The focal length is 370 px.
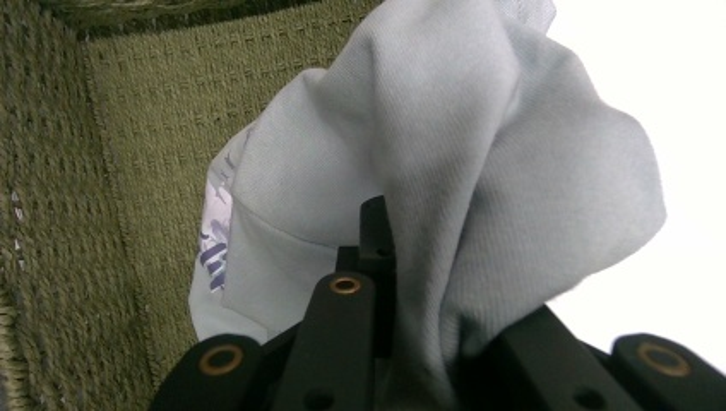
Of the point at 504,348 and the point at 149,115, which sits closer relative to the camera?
the point at 504,348

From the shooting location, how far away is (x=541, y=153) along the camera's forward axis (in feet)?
0.243

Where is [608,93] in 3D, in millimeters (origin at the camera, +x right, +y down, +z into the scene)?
(210, -96, 316)

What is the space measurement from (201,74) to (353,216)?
0.224m

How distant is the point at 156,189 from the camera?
28.1 centimetres

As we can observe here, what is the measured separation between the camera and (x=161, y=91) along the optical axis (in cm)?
28.0

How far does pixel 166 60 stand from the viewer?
279mm

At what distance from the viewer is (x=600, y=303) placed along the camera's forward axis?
320 mm

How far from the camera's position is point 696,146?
32.4 cm

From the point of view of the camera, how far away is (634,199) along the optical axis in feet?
0.230

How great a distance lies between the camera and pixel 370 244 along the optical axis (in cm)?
8.7

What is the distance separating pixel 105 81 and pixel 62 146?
0.234ft

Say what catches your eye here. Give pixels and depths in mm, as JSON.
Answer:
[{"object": "grey fabric", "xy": [478, 172], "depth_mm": 74}]

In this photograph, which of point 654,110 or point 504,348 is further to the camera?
point 654,110

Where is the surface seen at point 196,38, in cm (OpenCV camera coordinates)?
(-12.7, -12.7, 28.0)

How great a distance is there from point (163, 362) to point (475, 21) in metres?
0.313

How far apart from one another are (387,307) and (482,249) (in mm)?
26

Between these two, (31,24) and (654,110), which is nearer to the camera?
(31,24)
